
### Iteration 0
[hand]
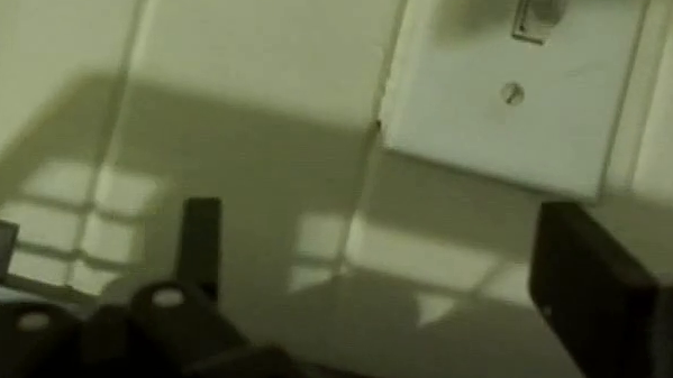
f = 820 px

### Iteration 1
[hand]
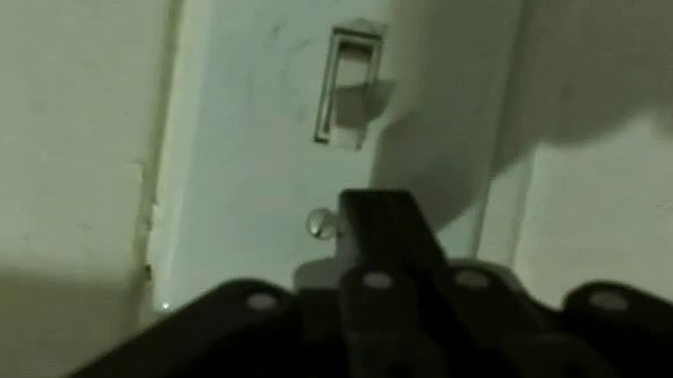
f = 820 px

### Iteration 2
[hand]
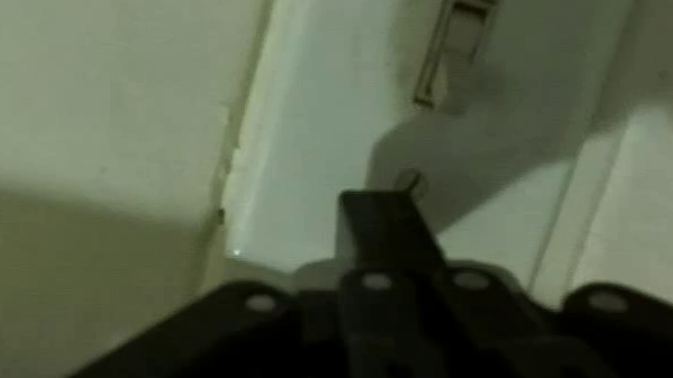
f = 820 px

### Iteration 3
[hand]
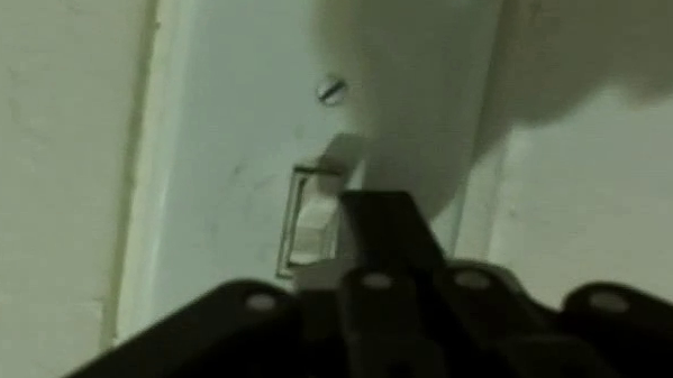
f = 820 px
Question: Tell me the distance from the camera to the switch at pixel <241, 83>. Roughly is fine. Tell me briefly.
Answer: 176 millimeters from the camera.

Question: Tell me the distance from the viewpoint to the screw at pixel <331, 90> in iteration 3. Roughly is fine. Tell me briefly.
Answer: Around 181 millimeters.

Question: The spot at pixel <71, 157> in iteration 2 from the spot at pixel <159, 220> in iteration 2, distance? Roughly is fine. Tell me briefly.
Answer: Close to 24 millimeters.

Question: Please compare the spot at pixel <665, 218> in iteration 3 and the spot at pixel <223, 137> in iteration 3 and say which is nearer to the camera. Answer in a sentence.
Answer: The spot at pixel <223, 137> in iteration 3 is closest.

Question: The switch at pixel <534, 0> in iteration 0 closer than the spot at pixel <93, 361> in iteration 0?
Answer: no

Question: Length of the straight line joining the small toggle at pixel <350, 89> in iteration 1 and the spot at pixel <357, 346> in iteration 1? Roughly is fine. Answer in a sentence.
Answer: I get 88 millimeters.

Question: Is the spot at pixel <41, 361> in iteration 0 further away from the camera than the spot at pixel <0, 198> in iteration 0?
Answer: no

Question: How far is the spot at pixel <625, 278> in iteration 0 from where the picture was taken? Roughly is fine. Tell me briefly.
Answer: Depth: 139 millimeters.

